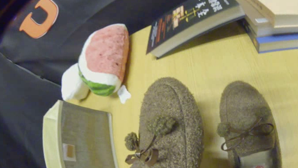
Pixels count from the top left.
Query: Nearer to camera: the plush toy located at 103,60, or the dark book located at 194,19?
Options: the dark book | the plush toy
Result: the dark book
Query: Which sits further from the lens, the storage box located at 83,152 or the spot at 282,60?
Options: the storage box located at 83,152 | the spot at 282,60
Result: the storage box located at 83,152
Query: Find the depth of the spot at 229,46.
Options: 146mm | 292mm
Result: 292mm
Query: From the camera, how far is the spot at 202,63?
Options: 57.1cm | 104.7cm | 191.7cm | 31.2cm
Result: 31.2cm
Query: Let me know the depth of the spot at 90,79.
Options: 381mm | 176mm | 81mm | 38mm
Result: 381mm
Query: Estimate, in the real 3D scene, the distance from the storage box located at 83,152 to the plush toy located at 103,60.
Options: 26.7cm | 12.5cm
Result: 26.7cm
